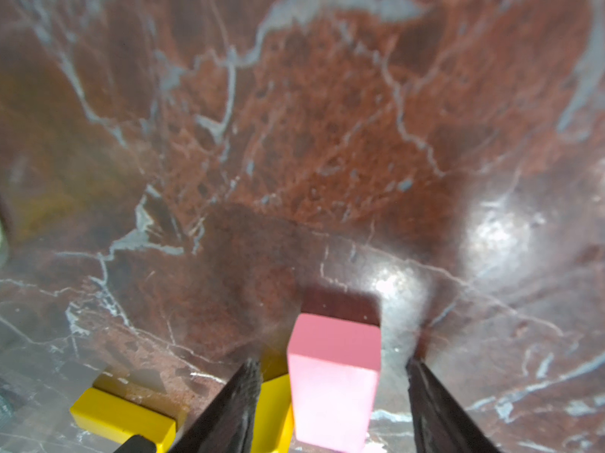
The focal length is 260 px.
If this photo were mirrored left-to-right, would the pink block at (333, 350) appear on the right or left of the yellow block at (104, 414)?
A. right B. left
-> B
In a mirror-image copy of the picture, is the yellow block at (104, 414) farther left than the pink block at (333, 350)?
A. no B. yes
-> A
If a sensor reports each object's distance from the lens in meters, which reading would be lower, the yellow block at (104, 414) or the pink block at (333, 350)?
A. the pink block B. the yellow block
-> A
Would the pink block at (333, 350) need a longer hook than the yellow block at (104, 414) to pull it in to the camera?
A. no B. yes
-> A
